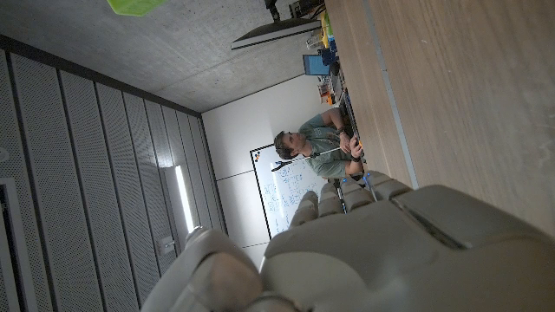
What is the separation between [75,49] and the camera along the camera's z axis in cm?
127.5

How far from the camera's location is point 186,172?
209.5 centimetres

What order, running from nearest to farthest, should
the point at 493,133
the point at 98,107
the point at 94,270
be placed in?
the point at 493,133, the point at 94,270, the point at 98,107

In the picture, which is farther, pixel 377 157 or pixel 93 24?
pixel 93 24

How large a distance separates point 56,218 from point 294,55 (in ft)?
7.111

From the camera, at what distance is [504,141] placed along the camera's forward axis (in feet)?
0.415

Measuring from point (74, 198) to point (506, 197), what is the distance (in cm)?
172.8

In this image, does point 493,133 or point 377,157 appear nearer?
point 493,133

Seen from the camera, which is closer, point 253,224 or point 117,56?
point 117,56

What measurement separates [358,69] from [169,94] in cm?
215.6

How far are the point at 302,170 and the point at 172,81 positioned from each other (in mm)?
1533

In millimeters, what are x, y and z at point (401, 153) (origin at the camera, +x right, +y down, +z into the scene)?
(184, -16, 286)

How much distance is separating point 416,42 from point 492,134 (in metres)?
0.108

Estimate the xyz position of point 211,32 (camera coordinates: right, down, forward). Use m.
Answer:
(-0.518, -0.942, 1.479)

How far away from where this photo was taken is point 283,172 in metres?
2.158

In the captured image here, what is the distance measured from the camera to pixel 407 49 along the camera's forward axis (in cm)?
20.7

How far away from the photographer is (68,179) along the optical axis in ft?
3.774

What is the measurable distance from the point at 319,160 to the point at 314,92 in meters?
1.058

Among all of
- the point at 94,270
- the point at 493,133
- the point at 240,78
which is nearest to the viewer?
the point at 493,133

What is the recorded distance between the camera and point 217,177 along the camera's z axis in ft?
8.368

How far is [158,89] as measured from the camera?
189.7cm

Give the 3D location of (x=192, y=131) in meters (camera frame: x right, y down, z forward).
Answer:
(-1.052, -0.385, 2.341)

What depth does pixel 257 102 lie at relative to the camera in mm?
2463
